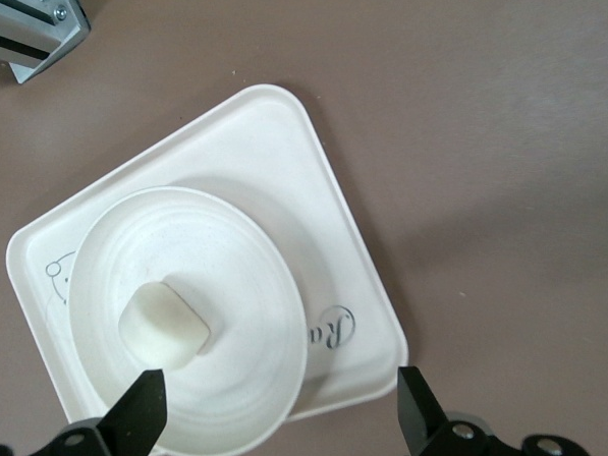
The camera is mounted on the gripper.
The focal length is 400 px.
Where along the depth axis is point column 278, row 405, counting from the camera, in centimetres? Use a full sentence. The estimated depth of point column 278, row 405 from the camera is 27.7 centimetres.
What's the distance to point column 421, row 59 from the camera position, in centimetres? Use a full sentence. In camera coordinates, point column 421, row 59 has a depth of 23.6 centimetres.
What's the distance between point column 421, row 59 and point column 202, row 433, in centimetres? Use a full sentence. The vector from point column 421, row 59 to point column 202, row 433 has a length of 30.6 centimetres.
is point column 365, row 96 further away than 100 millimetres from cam yes
